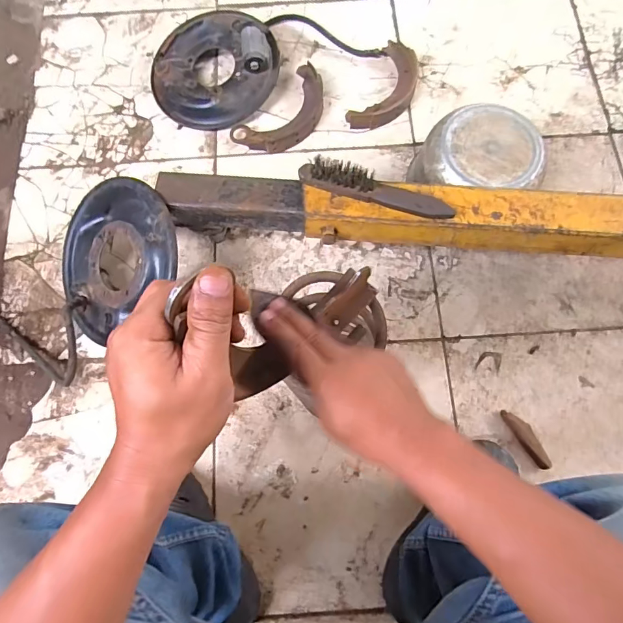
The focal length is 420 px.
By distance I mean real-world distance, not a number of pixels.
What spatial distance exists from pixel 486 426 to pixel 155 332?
0.634 m

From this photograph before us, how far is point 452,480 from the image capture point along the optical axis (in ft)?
0.916

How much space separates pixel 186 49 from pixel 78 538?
926mm

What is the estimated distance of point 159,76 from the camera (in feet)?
2.863

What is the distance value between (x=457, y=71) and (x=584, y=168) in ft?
1.063

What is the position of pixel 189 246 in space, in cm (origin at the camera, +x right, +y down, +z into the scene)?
(-23.0, -12.2, 80.0)

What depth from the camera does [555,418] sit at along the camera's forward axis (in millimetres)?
706

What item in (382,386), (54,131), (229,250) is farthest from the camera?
(54,131)

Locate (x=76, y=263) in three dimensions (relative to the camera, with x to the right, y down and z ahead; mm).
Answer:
(-410, -85, 739)

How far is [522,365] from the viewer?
73.1cm

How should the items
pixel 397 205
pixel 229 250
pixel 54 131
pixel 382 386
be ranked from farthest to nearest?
pixel 54 131 → pixel 229 250 → pixel 397 205 → pixel 382 386

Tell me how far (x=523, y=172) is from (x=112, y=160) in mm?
771

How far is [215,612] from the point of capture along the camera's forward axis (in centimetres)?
51.5

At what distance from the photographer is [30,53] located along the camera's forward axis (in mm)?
920

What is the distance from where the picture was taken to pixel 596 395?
709 mm

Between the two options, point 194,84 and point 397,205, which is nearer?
point 397,205

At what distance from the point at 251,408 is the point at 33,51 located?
0.912 meters

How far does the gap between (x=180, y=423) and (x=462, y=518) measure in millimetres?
190

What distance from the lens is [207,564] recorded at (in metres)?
0.506

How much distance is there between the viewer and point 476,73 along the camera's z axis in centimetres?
88.4

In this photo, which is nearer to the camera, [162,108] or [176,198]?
[176,198]

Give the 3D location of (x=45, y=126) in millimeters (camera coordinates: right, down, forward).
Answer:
(-552, -385, 880)

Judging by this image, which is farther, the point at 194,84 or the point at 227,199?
the point at 194,84
